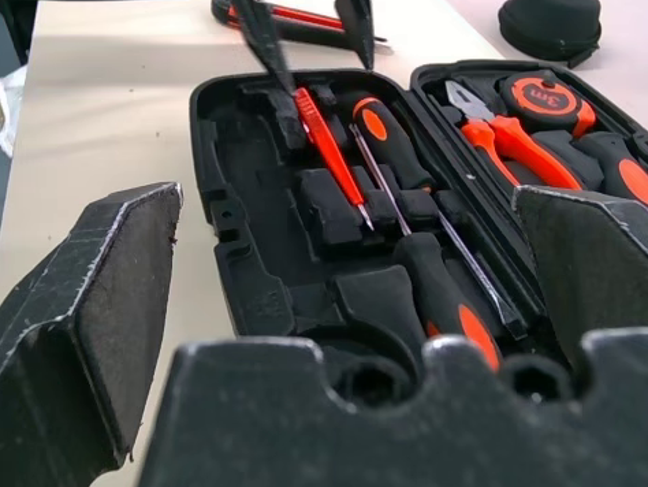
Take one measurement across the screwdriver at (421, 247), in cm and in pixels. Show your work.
Real size ≈ 2.2 cm
Edges: (397, 262), (436, 239)
Size in the image = √((436 - 397)² + (262 - 239)²) = 45 px
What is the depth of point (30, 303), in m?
0.061
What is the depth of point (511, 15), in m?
0.500
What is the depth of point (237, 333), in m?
0.203
